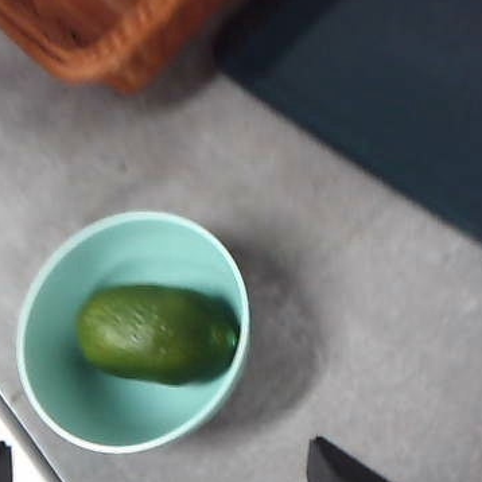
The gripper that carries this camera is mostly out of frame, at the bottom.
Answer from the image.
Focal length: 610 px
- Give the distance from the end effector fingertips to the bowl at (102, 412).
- 0.199 m.
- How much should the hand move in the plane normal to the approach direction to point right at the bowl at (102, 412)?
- 0.029 m to the left and 0.092 m down.
